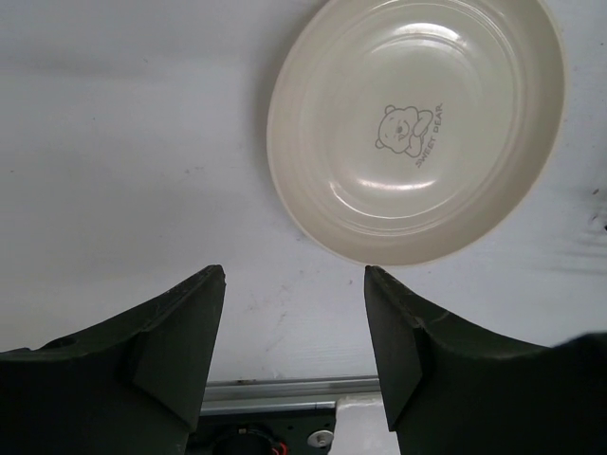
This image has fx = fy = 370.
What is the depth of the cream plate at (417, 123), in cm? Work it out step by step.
Actual span ≈ 19.5 cm
Opposite edges: (267, 132), (557, 132)
Apparent span = 557 − 267 = 290 px
Depth = focal length × actual span ÷ apparent span = 370 × 19.5 ÷ 290 = 24.9 cm
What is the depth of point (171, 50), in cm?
21.2
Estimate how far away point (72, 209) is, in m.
0.25
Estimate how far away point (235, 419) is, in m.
0.38
